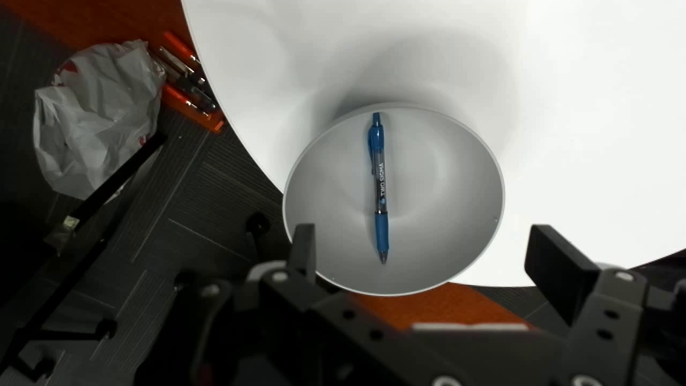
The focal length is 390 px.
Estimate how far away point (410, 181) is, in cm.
37.4
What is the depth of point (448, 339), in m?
0.092
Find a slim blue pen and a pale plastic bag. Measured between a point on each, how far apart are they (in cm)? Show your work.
Slim blue pen: at (375, 135), depth ≈ 33.7 cm
Pale plastic bag: at (96, 111), depth ≈ 80.4 cm
Difference across the image ≈ 54.8 cm
Depth difference = 80.4 - 33.7 = 46.7 cm
Straight-line distance = sqrt(difference across the image^2 + depth difference^2) = sqrt(54.8^2 + 46.7^2) = 72.0 cm
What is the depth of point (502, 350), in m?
0.089
